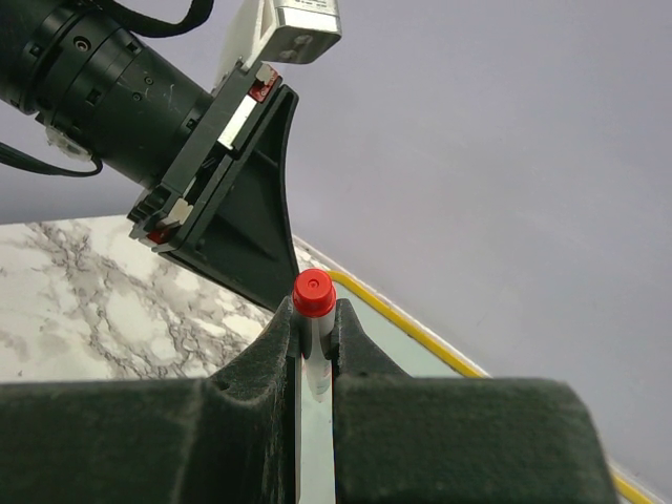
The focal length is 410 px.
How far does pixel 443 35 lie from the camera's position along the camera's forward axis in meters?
0.604

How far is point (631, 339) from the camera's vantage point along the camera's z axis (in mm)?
539

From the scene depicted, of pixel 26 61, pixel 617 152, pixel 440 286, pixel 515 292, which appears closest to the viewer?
pixel 26 61

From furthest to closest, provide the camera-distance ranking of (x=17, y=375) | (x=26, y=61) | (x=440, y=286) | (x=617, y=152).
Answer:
(x=440, y=286) > (x=617, y=152) > (x=17, y=375) > (x=26, y=61)

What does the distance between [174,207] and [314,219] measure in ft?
1.996

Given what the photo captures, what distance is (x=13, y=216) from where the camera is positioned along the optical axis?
511 mm

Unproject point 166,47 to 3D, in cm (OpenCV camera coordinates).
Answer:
(-23.4, -28.1, 55.1)

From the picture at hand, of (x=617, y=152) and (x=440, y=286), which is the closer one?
(x=617, y=152)

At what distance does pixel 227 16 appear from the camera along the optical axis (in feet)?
1.959

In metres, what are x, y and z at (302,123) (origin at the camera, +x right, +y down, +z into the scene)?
(-0.066, -0.240, 0.750)

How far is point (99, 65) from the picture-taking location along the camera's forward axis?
0.164m

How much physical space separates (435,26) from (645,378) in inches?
22.54

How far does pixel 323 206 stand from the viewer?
754 mm

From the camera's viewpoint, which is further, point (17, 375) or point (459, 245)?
point (459, 245)

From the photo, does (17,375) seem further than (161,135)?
Yes

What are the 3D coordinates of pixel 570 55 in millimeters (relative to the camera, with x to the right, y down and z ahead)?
(301, -260, 528)

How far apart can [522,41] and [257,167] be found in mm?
515

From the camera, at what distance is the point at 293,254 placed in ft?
0.734

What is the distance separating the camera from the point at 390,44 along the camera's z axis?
0.647m

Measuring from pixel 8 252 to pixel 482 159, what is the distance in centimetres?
60.3

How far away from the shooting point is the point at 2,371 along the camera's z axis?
321mm

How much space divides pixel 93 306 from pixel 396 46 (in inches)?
21.95

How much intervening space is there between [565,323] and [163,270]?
0.551m
